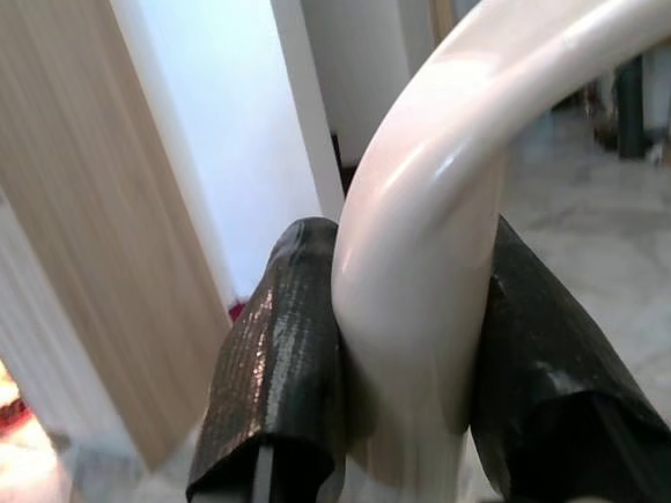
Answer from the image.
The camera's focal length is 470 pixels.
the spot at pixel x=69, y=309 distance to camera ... 1.028m
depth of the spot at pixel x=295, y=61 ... 1.041m
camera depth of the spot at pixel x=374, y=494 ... 0.076m
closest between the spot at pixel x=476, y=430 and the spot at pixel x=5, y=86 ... The spot at pixel x=476, y=430
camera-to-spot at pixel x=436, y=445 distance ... 0.069m
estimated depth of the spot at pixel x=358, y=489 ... 0.076m
